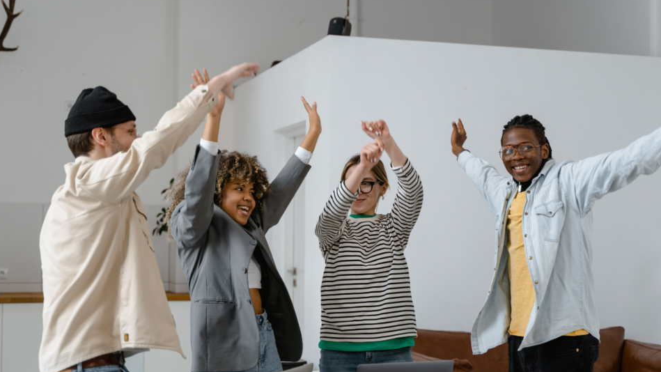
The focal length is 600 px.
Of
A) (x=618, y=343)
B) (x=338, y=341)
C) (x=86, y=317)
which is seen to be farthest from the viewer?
(x=618, y=343)

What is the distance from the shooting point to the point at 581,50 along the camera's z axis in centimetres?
465

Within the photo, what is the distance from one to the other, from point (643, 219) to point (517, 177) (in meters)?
2.03

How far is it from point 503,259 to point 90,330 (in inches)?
55.9

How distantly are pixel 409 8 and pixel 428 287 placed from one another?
3126 mm

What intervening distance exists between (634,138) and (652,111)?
0.75 ft

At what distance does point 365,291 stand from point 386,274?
0.10m

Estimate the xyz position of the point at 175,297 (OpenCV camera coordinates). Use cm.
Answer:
(-110, 80, 431)

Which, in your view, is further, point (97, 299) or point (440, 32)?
point (440, 32)

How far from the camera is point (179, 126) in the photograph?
147cm

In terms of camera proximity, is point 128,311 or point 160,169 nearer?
point 128,311

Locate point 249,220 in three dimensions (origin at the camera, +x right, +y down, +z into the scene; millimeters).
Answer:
(-272, 115, 2013)

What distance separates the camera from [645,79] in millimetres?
3772

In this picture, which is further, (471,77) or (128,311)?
(471,77)

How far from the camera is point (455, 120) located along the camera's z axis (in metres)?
3.56

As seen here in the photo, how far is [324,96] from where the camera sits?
3460 mm

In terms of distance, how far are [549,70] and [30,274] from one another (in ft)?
13.0

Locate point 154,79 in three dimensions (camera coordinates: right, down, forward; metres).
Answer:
(-1.47, -0.89, 5.05)

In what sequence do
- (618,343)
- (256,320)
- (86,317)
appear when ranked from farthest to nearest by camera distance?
1. (618,343)
2. (256,320)
3. (86,317)

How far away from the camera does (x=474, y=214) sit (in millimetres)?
3539

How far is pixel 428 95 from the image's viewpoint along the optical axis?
352 cm

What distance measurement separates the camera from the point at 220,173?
196cm

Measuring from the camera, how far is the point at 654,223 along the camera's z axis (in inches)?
148
